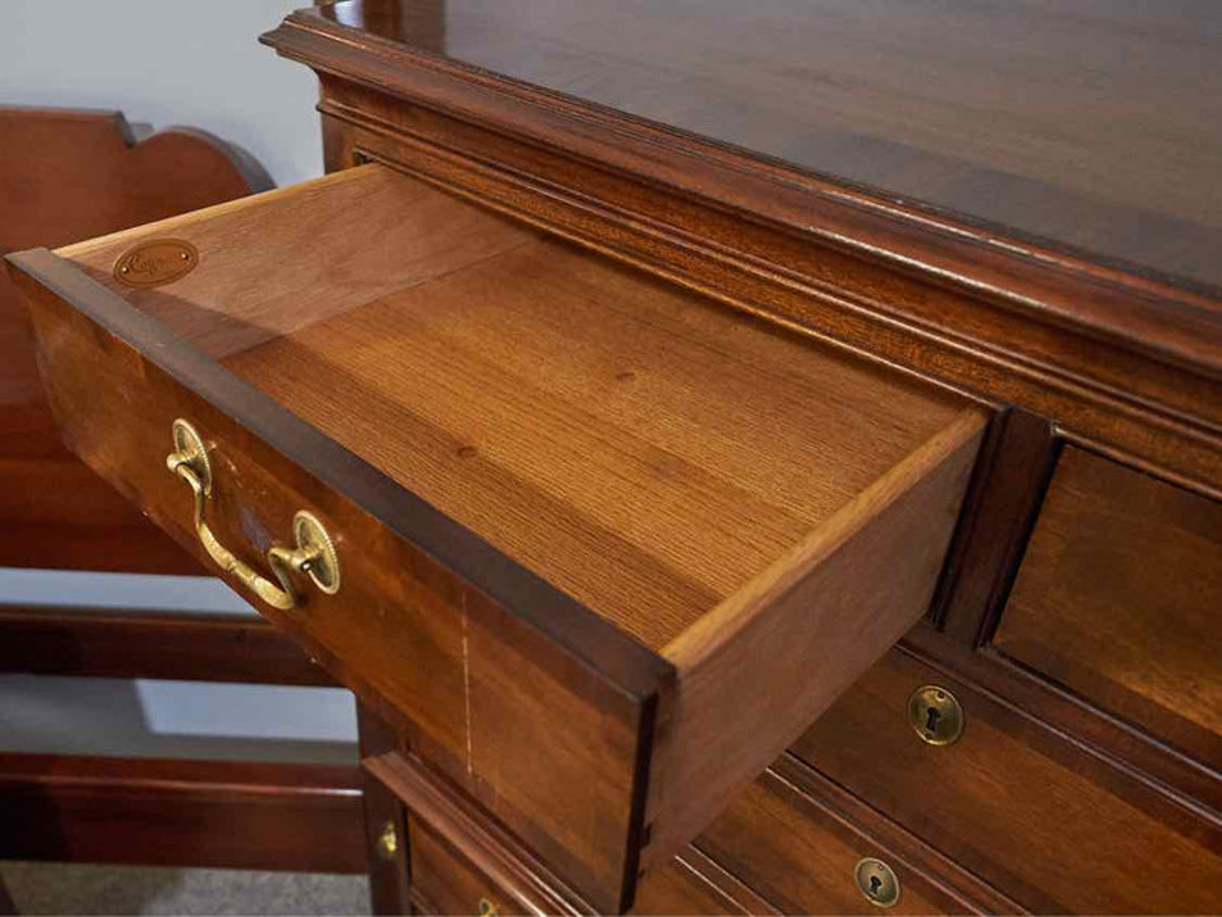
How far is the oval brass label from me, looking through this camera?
roughly 920 mm

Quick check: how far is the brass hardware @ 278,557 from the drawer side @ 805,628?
roughly 242 mm

